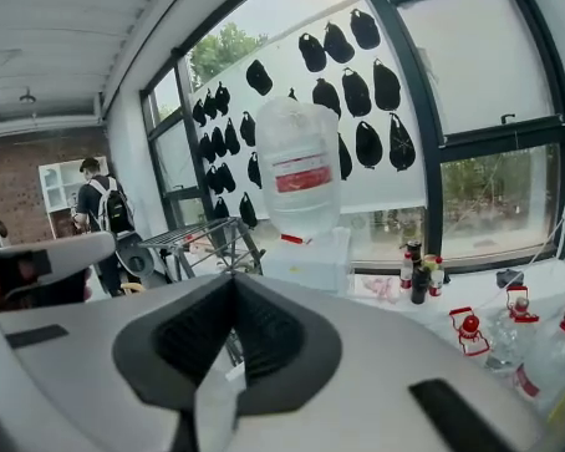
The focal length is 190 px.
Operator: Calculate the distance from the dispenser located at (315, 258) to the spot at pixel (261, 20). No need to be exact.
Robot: About 1493 millimeters apart.
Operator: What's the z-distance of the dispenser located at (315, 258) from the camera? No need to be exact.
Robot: Approximately 616 millimeters.
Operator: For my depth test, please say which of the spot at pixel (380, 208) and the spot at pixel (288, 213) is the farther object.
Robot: Probably the spot at pixel (380, 208).
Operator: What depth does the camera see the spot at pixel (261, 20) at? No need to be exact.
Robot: That's 811 millimeters.
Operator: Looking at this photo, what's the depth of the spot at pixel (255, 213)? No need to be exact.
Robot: About 1484 millimeters.
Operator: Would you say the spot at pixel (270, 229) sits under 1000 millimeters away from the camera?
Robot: no
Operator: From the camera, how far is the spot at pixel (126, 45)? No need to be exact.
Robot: That's 896 millimeters.
